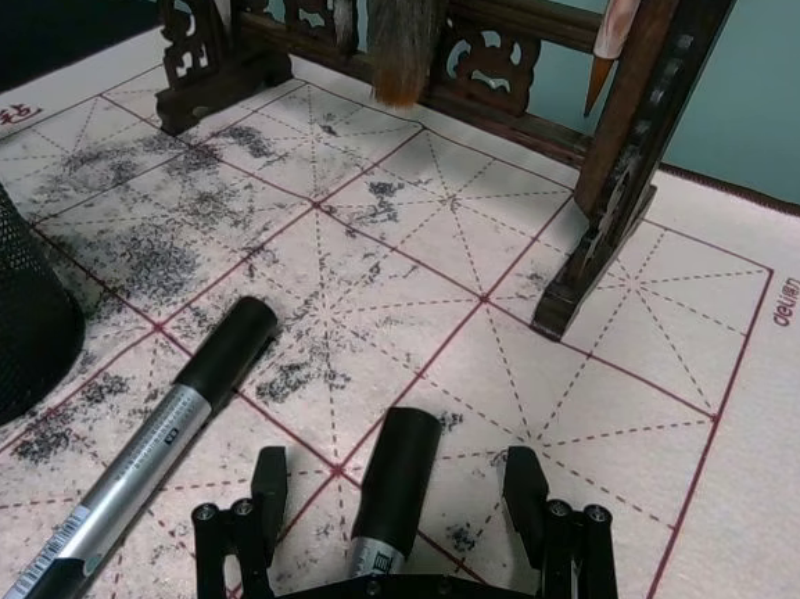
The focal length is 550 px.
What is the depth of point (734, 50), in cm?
26.8
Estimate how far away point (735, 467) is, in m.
0.189
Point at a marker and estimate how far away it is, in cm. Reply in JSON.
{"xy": [56, 578], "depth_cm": 15.2}
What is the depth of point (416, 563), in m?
0.170
